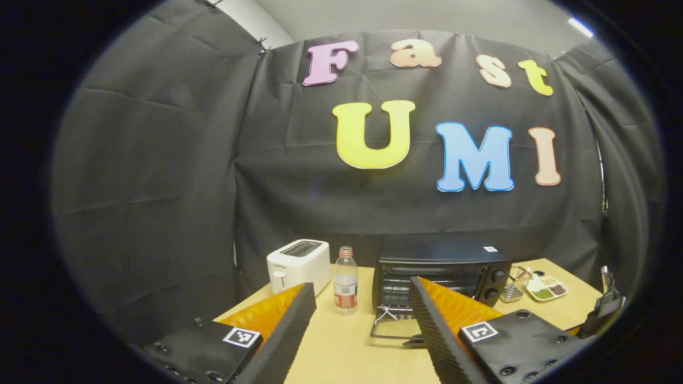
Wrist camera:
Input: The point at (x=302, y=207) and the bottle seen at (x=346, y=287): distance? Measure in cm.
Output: 49.7 centimeters
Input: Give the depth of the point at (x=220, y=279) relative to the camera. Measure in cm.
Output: 74.7 centimeters
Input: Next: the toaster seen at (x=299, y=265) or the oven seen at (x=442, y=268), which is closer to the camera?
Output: the oven
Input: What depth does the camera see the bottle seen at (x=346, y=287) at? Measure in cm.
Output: 47.3 centimeters
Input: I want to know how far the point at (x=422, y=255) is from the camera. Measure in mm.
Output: 471 millimeters
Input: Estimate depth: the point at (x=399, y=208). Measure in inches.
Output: 31.2 inches
